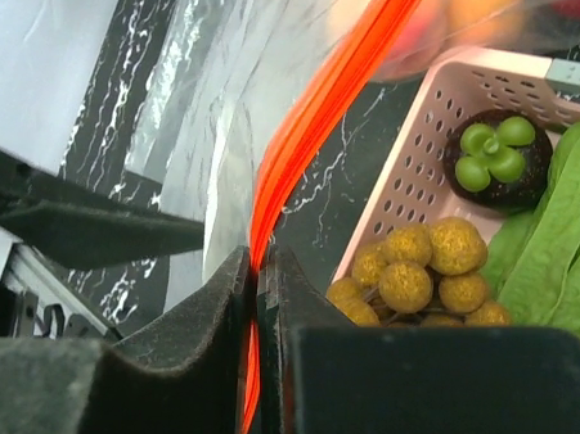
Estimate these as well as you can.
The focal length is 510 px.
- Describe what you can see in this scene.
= A pale pink basket holds a bunch of round brown fruits, a dark purple fruit with a green top, and something green and leafy. Clear plastic lies beside it, with some blurry orange and reddish round items near the top of the view. Dark gripper parts and a bright orange-red strip are in the foreground.
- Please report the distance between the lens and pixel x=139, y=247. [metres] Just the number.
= 0.225
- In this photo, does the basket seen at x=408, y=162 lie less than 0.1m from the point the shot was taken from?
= no
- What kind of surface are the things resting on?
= Black surface with white marble-like veins
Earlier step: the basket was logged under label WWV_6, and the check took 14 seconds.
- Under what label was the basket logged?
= WWV_6
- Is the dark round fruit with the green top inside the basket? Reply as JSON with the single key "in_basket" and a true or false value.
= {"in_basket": true}
